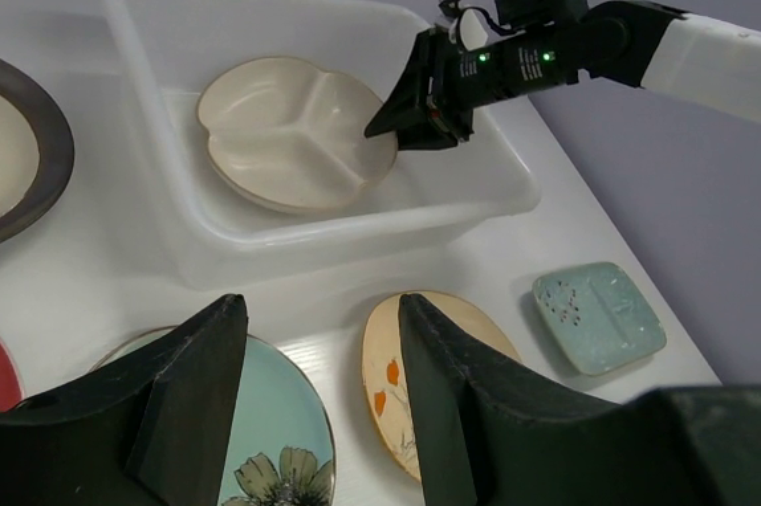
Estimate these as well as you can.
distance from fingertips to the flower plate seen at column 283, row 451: 29 cm
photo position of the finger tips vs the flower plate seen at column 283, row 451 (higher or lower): higher
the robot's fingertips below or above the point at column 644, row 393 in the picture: above
